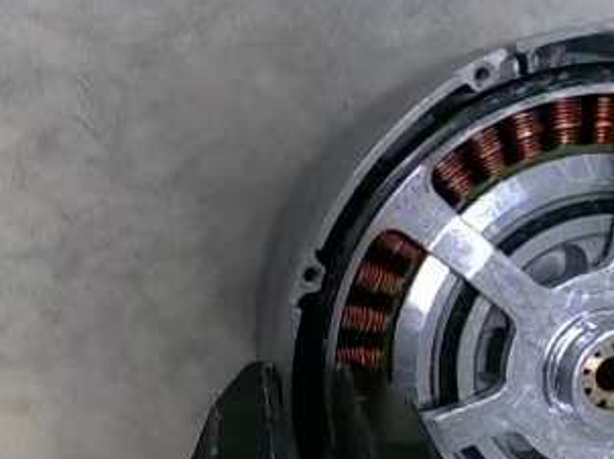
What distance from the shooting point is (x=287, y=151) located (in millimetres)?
98

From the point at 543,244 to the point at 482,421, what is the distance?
2.1cm

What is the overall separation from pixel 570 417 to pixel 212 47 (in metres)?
0.06

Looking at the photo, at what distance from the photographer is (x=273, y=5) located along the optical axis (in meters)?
0.10

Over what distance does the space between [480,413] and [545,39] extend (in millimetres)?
43

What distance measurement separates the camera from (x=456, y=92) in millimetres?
94

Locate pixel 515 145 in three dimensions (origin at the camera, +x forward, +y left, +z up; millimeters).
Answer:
(94, -23, 9)

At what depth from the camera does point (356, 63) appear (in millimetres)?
103

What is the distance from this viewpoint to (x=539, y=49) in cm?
9.4

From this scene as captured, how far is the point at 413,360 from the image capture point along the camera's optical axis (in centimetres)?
9.3

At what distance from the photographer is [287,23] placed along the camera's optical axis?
10.0cm

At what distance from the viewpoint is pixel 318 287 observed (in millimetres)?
91

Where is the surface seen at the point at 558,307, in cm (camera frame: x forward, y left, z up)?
(9.4, -2.8, -0.9)

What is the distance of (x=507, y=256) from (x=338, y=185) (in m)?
0.02

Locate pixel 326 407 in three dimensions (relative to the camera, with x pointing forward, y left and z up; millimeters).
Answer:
(91, -2, -20)

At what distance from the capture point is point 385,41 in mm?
105
